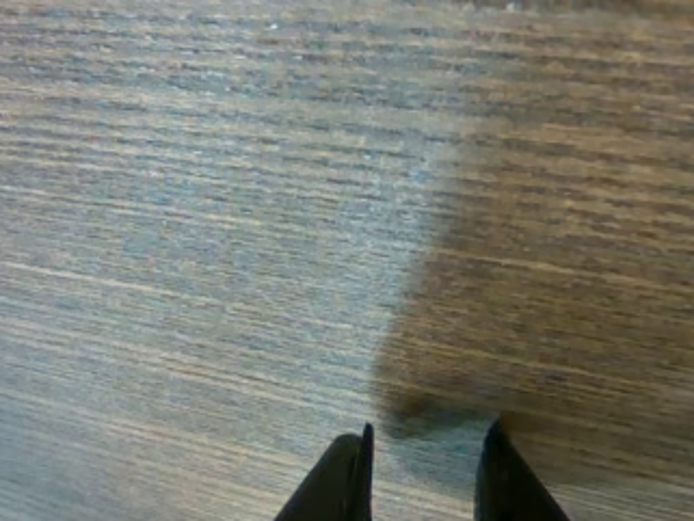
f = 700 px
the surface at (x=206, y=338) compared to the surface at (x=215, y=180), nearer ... The surface at (x=215, y=180)
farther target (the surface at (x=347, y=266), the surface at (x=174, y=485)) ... The surface at (x=174, y=485)
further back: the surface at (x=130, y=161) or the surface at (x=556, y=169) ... The surface at (x=130, y=161)
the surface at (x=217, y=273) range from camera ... 9.3 cm
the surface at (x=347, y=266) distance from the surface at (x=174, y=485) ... 7.5 cm
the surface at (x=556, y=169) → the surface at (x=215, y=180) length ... 3.9 cm
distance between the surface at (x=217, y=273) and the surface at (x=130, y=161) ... 1.8 cm
